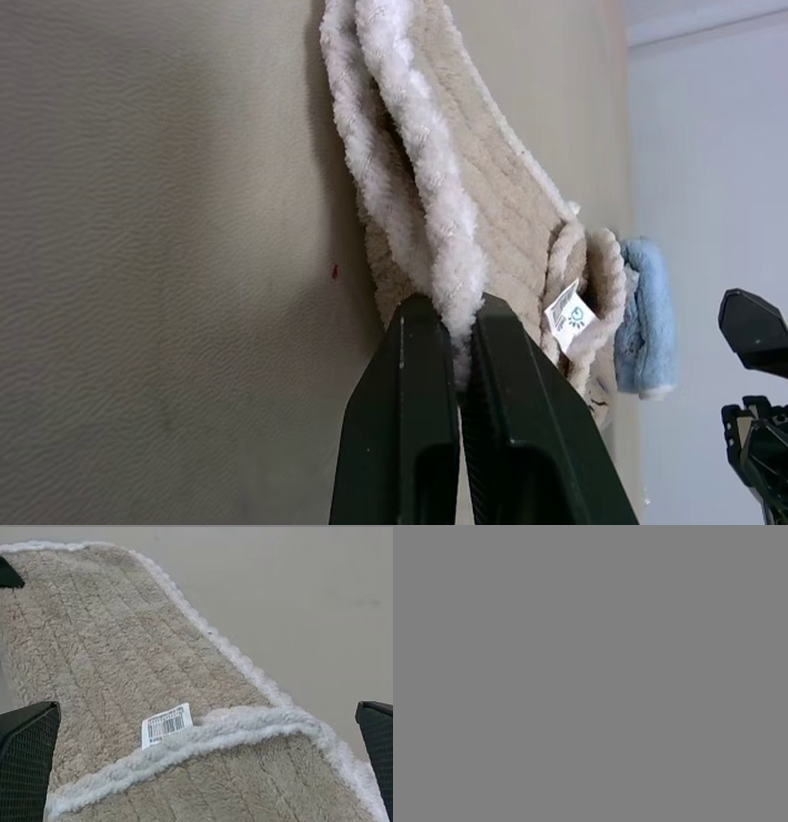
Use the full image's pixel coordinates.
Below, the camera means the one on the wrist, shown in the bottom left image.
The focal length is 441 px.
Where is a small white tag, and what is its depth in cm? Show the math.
Location: (168, 725)
Endpoints: (141, 735), (190, 715)
Apparent size = sqrt((190 - 141)^2 + (735 - 715)^2) = 53 px
Actual size ≈ 2.2 cm
Depth = focal length * actual size / apparent size = 441 * 2.2 / 53 = 18.3 cm
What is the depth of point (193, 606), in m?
0.255
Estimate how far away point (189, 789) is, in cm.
16.4
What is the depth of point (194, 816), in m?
0.157
